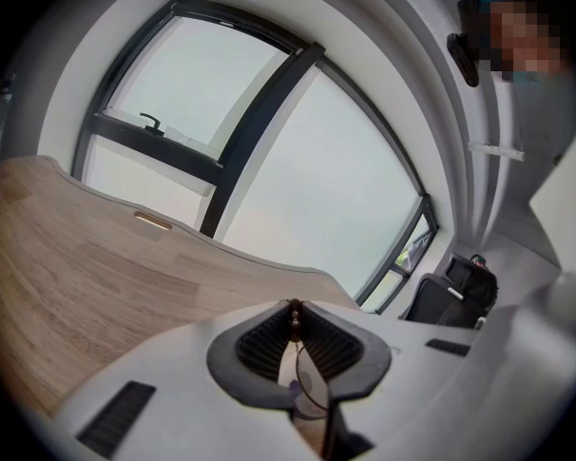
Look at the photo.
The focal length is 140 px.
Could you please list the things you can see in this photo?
I can see a gripper, a wooden surface, dark-framed windows, and a black office chair.
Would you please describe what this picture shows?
The picture shows a wide-angle, tilted view past a gripper with dark ribbed jaws, with a light wooden surface, large dark-framed windows and a black chair in a room.
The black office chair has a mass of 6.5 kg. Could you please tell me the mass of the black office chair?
6.5 kg
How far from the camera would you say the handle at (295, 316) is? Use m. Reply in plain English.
It's roughly 0.096 m from the lens.
